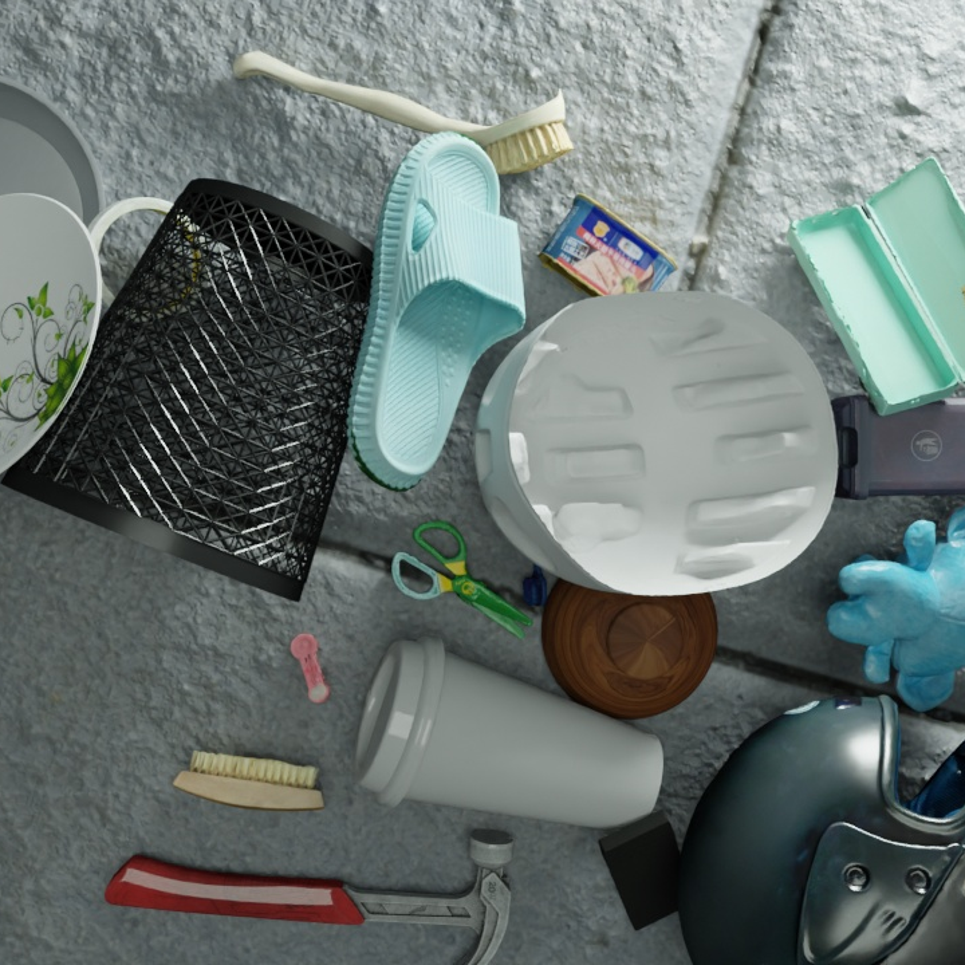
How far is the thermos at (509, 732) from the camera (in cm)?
95.5
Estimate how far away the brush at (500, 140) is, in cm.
96.3
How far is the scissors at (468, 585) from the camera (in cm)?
99.6
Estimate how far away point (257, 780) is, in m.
0.944
